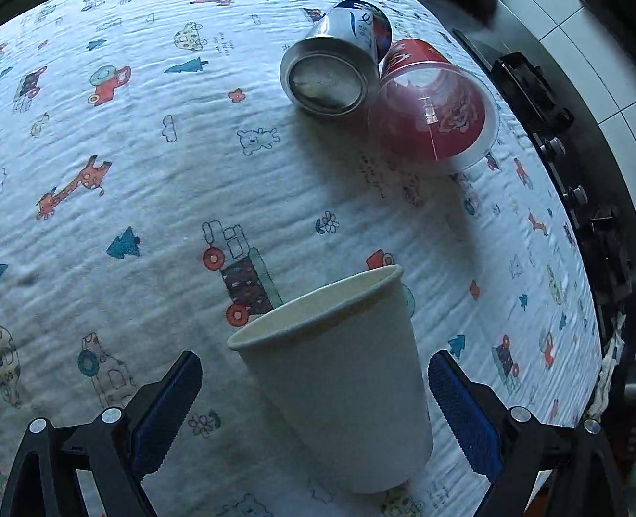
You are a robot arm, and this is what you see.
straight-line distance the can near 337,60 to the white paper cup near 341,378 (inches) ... 6.3
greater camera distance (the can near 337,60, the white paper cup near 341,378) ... can
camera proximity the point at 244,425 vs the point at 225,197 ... point at 244,425
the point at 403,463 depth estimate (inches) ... 3.7
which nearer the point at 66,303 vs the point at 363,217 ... point at 66,303
